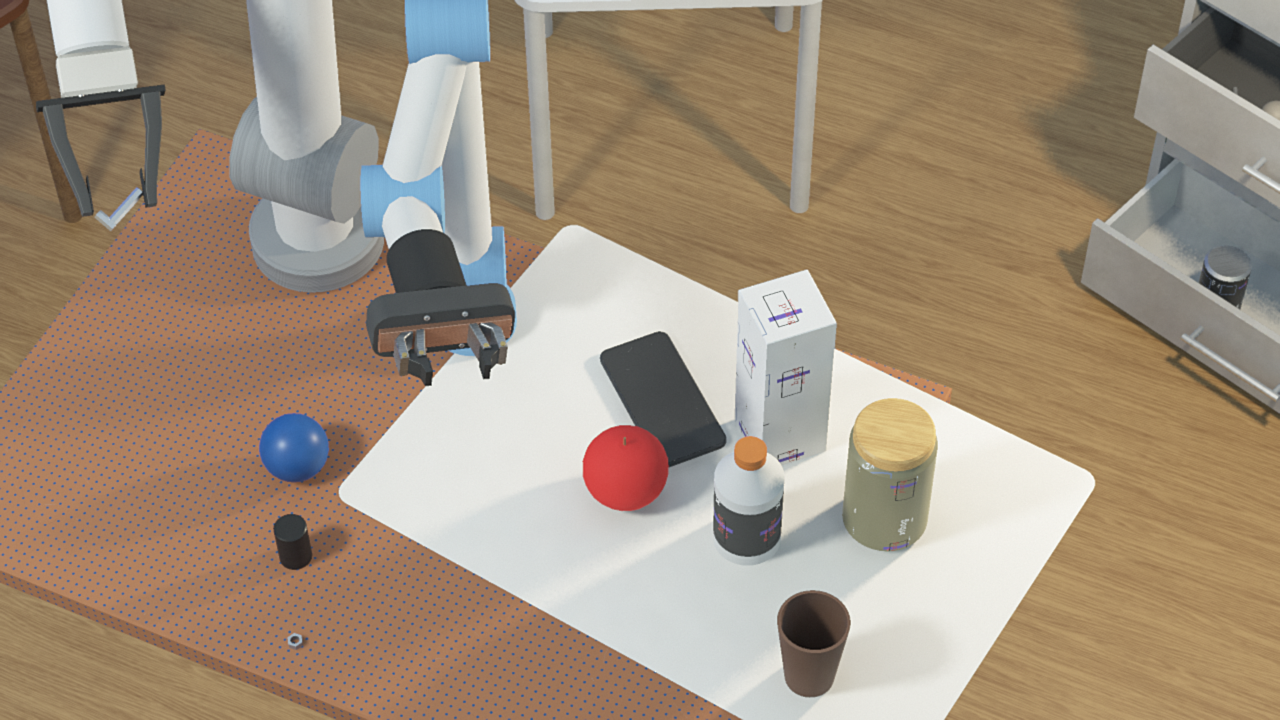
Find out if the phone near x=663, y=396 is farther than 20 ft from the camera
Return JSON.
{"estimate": false}

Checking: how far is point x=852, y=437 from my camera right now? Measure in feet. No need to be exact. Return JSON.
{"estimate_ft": 8}

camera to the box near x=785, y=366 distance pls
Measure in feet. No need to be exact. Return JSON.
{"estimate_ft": 8}

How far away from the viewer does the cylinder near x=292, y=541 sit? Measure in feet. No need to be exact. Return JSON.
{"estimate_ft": 8}

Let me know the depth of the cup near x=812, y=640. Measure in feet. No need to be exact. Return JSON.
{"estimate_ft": 8}

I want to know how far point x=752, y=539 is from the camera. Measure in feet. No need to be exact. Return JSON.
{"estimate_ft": 8}

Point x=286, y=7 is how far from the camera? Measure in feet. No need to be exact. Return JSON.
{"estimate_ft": 8}

